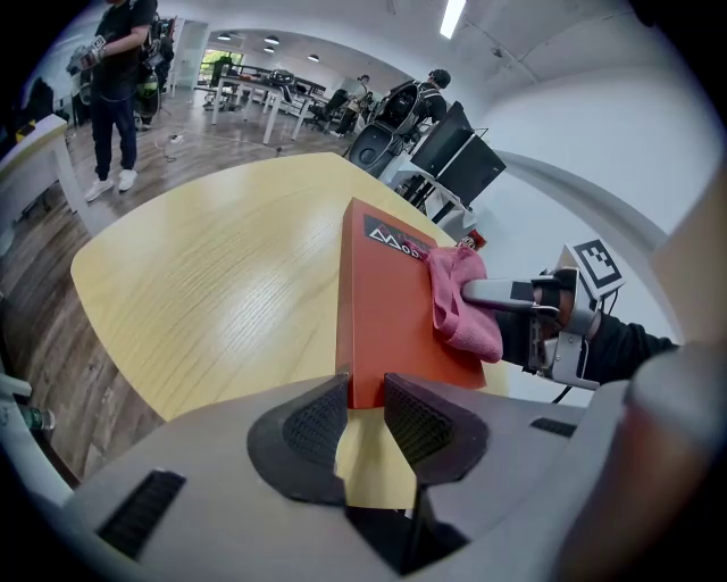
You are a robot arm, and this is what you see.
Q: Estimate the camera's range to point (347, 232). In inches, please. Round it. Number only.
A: 8
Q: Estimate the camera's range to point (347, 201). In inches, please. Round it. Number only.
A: 12
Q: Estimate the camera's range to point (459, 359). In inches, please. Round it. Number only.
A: 6
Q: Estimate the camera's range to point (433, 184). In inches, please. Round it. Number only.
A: 45
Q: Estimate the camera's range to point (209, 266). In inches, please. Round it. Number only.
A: 5
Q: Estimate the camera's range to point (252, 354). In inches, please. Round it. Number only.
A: 4
